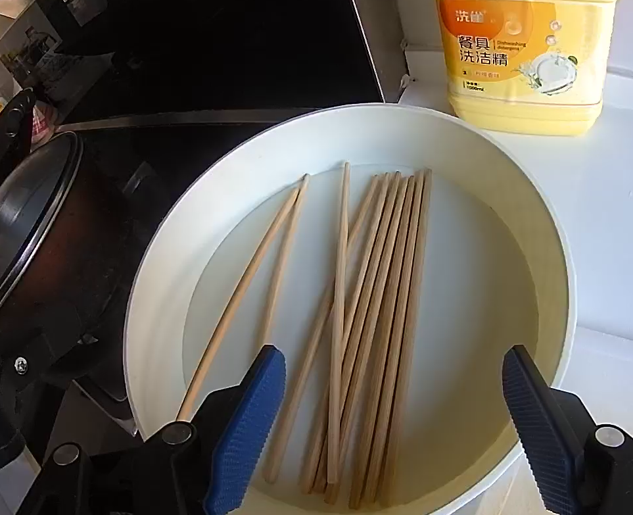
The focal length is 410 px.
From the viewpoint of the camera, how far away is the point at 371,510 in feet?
0.647

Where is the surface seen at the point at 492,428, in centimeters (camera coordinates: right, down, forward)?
(9.6, 9.8, 19.9)

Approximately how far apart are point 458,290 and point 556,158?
161 millimetres

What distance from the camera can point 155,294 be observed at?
295 mm

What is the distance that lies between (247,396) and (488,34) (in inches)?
11.06

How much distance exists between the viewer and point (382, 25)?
1.092 ft

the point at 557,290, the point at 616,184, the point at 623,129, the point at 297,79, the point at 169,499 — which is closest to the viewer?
the point at 169,499

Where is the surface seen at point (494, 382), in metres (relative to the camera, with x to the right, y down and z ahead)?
(0.102, 0.074, 0.211)

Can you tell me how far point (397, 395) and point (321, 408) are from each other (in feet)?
0.156

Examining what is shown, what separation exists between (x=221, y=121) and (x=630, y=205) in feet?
1.542

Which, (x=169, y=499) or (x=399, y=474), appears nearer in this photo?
(x=169, y=499)

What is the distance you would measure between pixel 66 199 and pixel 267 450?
0.745ft

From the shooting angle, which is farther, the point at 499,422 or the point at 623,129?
the point at 623,129

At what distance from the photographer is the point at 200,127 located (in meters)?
0.513

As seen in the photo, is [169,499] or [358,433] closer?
[169,499]

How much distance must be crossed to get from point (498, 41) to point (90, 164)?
0.337 metres

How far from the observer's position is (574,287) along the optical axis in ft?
0.544

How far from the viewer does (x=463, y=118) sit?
0.328m

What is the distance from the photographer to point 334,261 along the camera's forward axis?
29.3 centimetres

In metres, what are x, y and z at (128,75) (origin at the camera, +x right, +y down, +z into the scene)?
(-0.293, -0.264, 0.516)

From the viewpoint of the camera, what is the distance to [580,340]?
21.1cm

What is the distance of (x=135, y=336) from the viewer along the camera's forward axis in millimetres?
264

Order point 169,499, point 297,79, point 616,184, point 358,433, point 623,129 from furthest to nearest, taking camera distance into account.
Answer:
point 297,79 → point 623,129 → point 616,184 → point 358,433 → point 169,499
